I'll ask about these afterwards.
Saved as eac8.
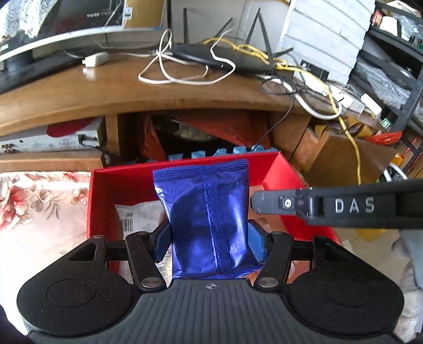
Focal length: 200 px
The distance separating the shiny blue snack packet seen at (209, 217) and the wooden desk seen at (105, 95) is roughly 226 millimeters.
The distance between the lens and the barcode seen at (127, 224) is 221 millimeters.
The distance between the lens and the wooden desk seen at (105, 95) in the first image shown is 234 millimeters.
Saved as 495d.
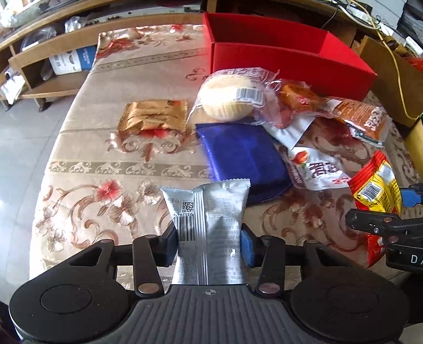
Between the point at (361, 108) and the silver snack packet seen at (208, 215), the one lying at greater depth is the point at (361, 108).
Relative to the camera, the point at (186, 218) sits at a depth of 134 millimeters.
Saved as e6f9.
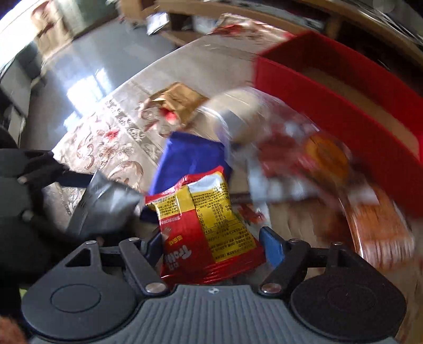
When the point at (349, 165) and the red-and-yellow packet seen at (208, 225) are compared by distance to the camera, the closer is the red-and-yellow packet seen at (208, 225).
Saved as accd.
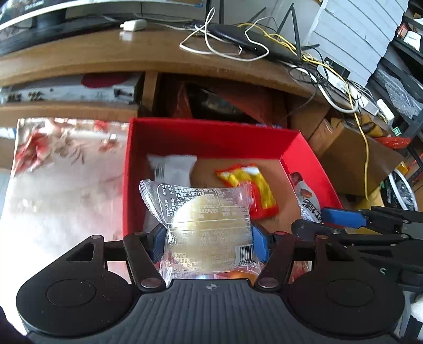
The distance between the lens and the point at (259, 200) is 273 millimeters.
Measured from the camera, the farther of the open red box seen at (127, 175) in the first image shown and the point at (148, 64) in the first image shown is the point at (148, 64) in the first image shown.
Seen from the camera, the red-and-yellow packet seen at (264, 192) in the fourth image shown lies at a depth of 280 millimeters.
